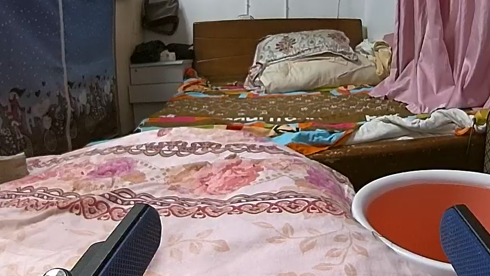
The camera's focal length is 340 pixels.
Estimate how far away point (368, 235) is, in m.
0.239
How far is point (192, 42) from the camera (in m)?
2.645
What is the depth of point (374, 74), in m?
2.270
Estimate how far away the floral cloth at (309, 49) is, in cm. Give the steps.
Actual size ≈ 71.4 cm
Opposite edges: (250, 67), (347, 38)
Size in the image = √((347 − 250)² + (67 − 38)²) = 101 px
Distance from the camera = focal length × actual size ÷ size in the image = 340 × 71.4 ÷ 101 = 240.4 cm
